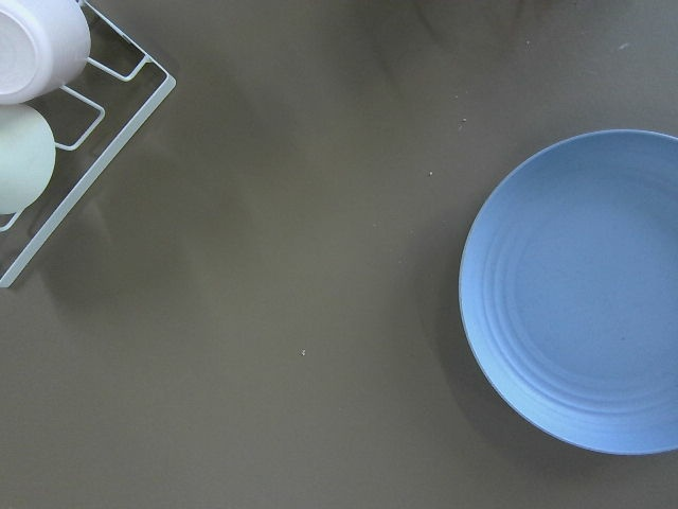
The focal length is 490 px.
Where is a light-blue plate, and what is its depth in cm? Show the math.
Pixel: (584, 286)
Opposite edges: (568, 139), (568, 442)
Apparent size = 442 - 139 = 303 px
Real size ~ 21.4 cm
Distance = focal length * real size / apparent size = 490 * 21.4 / 303 = 34.6 cm
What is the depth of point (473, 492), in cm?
37.1
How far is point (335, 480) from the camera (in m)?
0.38
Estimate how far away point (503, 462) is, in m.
0.37
